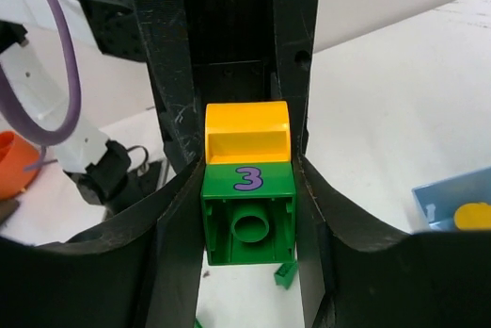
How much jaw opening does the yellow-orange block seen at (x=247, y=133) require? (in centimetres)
3.1 centimetres

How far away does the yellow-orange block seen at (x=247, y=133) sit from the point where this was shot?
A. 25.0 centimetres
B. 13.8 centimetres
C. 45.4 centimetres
B

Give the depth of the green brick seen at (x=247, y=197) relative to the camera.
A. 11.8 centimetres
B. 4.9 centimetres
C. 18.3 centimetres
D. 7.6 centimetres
A

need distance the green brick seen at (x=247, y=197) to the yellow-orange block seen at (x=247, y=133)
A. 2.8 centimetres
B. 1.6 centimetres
A

